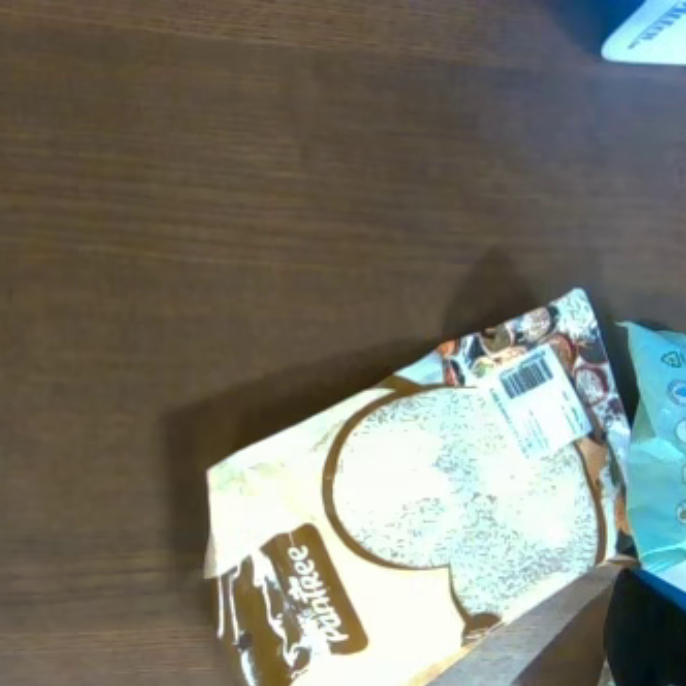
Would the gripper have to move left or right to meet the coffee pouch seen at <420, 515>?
Right
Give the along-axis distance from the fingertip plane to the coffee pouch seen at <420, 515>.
Around 7.5 in
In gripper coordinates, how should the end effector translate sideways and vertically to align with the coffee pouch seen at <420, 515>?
Right: 2.7 in; down: 5.2 in
